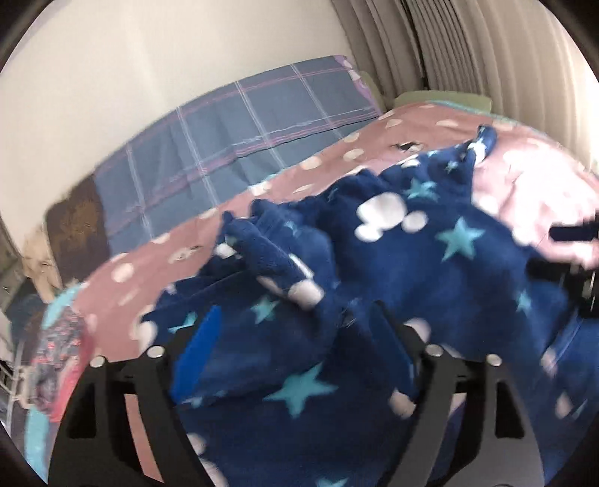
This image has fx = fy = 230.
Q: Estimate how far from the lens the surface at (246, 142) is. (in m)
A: 0.889 m.
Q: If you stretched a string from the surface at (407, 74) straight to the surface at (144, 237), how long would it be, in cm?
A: 159.3 cm.
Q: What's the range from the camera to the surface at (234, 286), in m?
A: 0.249 m.
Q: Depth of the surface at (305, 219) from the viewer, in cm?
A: 31.6 cm.
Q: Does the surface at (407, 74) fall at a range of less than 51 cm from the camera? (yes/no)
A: No.
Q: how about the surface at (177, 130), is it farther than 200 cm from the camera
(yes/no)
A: No.
